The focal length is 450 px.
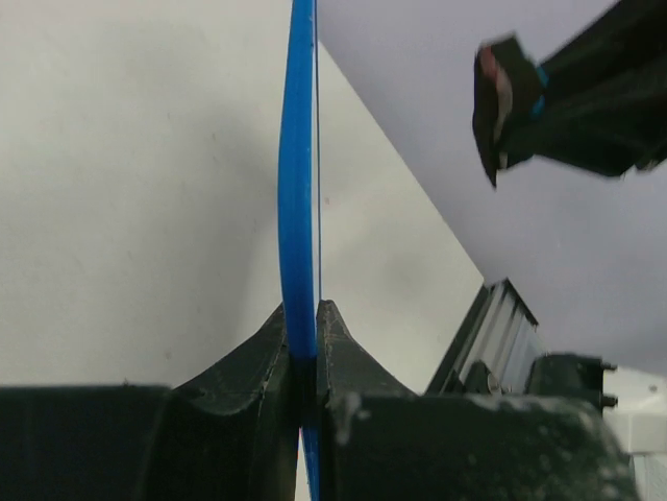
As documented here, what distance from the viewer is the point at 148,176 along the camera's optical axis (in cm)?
36.4

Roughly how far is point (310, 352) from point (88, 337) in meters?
0.240

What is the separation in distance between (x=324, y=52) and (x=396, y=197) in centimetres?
24.8

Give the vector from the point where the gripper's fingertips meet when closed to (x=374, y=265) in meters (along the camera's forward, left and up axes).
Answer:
(0.370, -0.055, 0.001)

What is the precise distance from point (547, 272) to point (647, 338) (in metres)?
0.163

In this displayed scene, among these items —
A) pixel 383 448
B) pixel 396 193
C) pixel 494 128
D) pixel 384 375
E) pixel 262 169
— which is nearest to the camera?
pixel 383 448

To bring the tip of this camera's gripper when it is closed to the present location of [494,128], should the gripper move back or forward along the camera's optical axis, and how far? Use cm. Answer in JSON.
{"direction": "forward", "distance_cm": 7.7}

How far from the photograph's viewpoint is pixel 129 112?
37.9cm

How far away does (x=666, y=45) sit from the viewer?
0.231 m

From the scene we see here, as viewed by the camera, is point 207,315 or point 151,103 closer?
point 207,315

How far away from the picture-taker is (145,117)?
1.270 ft

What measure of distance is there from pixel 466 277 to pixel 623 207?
223 millimetres

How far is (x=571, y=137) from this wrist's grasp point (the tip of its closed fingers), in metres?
0.171

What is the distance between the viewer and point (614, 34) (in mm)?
226

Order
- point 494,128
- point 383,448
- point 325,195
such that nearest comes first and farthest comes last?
point 383,448 → point 494,128 → point 325,195

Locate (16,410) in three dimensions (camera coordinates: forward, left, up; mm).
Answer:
(33, 24, -12)

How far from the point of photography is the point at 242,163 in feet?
1.456

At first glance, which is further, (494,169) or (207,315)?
(207,315)

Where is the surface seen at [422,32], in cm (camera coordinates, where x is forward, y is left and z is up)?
(63.2, -12.4, 30.3)

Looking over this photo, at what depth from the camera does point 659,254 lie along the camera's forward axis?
60.2cm

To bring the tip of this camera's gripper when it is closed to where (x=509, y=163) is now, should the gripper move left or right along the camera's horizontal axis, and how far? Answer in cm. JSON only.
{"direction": "right", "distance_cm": 10.1}

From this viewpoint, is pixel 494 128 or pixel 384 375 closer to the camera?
pixel 384 375

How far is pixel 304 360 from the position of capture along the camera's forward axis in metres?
0.097

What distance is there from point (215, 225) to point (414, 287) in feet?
0.883

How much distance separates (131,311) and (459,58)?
1.765 feet

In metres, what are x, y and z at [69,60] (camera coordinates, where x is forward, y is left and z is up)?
(0.361, 0.215, 0.155)

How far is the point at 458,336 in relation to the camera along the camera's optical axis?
57.3cm
